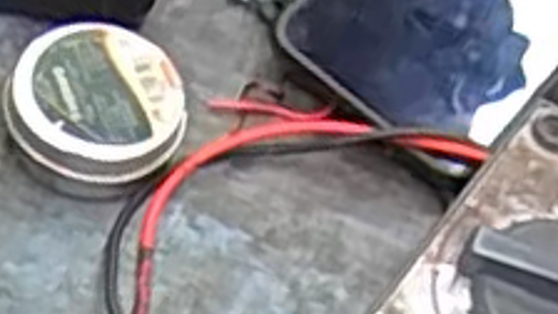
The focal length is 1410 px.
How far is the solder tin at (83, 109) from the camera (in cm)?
40.3
